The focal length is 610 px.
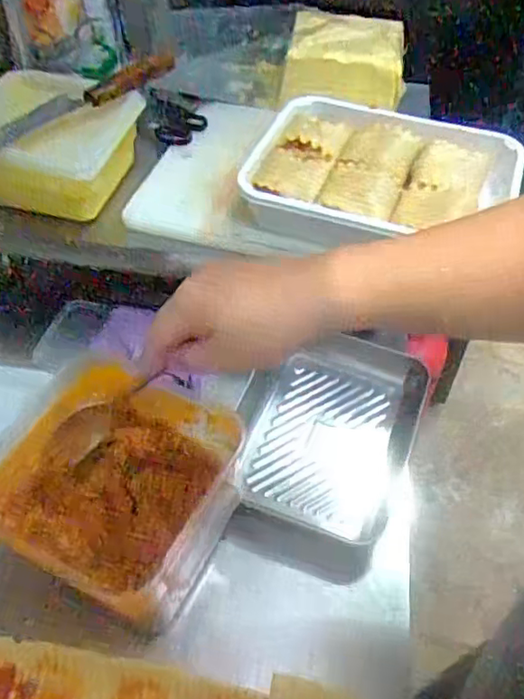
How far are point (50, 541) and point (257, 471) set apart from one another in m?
0.233

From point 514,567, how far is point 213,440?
3.394 ft

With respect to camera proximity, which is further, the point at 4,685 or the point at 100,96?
the point at 100,96

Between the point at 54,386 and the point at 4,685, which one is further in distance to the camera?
the point at 54,386

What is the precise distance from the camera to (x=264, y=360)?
42.4 cm

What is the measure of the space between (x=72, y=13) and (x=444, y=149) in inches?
19.61

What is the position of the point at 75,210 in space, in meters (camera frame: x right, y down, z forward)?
(-0.210, -0.155, 0.692)

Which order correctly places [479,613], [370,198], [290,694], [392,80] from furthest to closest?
[479,613]
[392,80]
[370,198]
[290,694]

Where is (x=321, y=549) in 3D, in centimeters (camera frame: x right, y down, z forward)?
(5.9, 20.1, 60.9)

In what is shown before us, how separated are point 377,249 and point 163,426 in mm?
253

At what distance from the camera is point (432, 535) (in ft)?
4.341

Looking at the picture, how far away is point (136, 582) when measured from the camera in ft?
1.667

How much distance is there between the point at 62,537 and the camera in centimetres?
50.5

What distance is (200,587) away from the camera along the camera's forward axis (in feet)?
1.872

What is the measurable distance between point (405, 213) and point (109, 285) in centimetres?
35.1

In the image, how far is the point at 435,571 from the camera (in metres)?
1.303

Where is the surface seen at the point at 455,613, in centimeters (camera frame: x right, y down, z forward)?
(40.6, 55.5, 127.2)

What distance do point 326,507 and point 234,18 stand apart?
0.644 meters

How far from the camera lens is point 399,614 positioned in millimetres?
584

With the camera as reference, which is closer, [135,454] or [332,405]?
[135,454]

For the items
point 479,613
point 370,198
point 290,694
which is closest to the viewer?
point 290,694

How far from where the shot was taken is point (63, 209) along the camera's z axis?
0.691 metres

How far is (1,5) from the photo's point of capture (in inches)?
29.03
